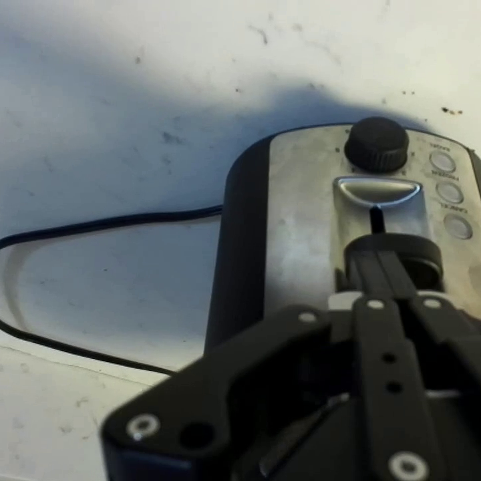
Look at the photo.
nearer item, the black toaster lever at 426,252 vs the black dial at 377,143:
the black toaster lever
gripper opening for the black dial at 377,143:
1.1 inches
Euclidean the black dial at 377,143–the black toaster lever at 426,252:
2.3 inches
